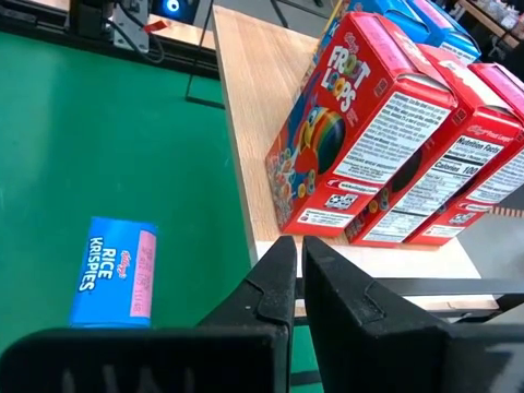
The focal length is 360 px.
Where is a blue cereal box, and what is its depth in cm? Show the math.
Position in the image: (112, 300)
Endpoints: (81, 271), (153, 277)
Size in the image = sqrt((153 - 81)**2 + (277 - 271)**2) = 72 px
Actual size ~ 3.8 cm
Distance from the camera = focal length * actual size / size in the image = 360 * 3.8 / 72 = 19.0 cm
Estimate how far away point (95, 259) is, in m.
0.200
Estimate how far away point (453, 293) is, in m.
0.214
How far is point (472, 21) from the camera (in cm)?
312.6
